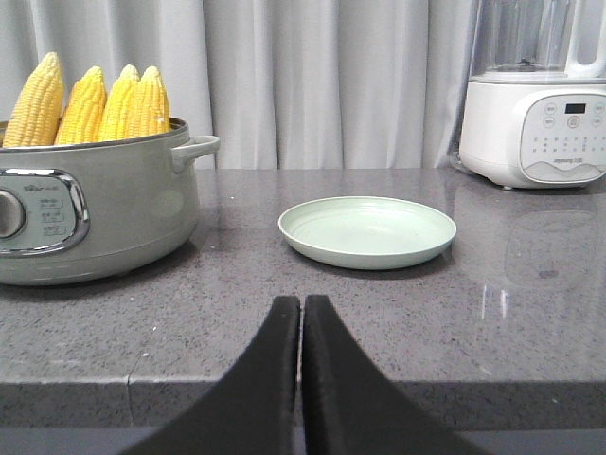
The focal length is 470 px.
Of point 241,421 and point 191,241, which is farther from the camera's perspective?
point 191,241

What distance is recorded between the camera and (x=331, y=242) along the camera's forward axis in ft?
1.76

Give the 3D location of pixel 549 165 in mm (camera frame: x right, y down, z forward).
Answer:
(364, -73, 703)

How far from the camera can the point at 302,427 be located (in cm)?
31.4

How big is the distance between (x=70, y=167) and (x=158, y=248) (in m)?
0.11

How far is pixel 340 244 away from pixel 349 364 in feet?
1.46

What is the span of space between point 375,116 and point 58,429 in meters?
0.73

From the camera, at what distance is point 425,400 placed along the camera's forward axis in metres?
0.32

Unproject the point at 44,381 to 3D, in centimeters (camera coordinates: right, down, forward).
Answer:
(-17.4, 11.3, 32.0)

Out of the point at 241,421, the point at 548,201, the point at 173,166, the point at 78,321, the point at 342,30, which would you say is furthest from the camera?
the point at 342,30

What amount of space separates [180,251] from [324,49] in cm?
49.8

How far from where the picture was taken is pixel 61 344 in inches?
14.14

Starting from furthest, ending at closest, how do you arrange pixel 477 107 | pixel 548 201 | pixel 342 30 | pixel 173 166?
pixel 342 30
pixel 477 107
pixel 548 201
pixel 173 166

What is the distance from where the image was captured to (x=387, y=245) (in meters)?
0.53

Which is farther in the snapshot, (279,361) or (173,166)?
(173,166)

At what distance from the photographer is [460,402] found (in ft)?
1.06

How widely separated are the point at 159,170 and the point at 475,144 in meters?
0.55

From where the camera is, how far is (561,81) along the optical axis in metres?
0.67

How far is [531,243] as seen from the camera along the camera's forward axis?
54.6 centimetres

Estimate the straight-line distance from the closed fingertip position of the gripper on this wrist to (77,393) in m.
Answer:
0.27

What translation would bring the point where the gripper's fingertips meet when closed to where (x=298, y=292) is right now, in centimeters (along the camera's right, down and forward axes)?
(-0.5, 4.2, 31.3)

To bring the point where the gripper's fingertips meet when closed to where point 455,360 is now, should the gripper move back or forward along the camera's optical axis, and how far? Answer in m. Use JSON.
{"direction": "forward", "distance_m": 0.217}

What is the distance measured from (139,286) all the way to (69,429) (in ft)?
0.47

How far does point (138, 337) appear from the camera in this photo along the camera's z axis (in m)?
0.37

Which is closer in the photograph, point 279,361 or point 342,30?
point 279,361

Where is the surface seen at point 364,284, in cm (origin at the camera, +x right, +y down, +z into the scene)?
(5.7, 6.7, 44.6)

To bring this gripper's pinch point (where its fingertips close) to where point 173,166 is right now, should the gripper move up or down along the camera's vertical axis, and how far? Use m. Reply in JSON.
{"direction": "up", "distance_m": 0.077}
